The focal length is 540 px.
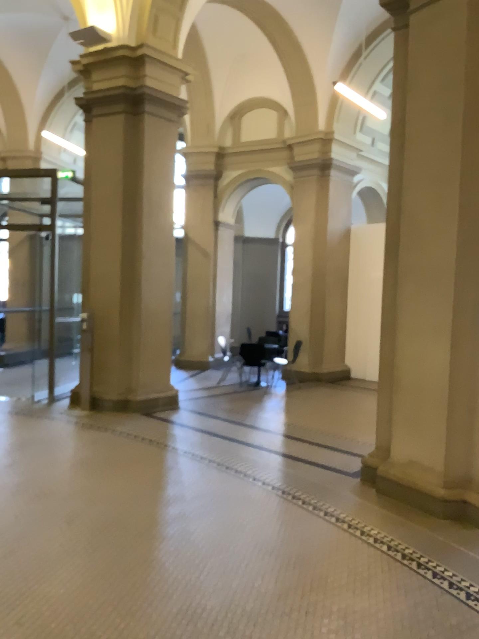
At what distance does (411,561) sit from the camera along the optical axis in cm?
331

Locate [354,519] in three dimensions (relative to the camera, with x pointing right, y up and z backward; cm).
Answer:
(84, -149, -390)

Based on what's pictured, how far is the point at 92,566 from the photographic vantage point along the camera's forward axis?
10.2 feet

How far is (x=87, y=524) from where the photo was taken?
12.0 feet

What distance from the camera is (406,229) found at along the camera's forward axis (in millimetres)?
4340

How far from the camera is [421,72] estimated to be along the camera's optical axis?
4219 millimetres

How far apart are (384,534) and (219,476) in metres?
1.54

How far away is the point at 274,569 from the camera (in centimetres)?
316

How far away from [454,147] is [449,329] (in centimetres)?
134

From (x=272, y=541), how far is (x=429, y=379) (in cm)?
169

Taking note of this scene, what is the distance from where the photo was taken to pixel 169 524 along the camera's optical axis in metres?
3.70

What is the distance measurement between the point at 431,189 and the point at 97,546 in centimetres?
344

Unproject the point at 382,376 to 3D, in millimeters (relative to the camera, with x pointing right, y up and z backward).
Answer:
(1193, -536, -4492)

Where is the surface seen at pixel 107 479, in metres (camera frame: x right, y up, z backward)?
(-1.10, -1.40, -4.52)

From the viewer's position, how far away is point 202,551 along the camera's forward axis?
3334 mm

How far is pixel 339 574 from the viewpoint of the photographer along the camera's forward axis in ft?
10.3
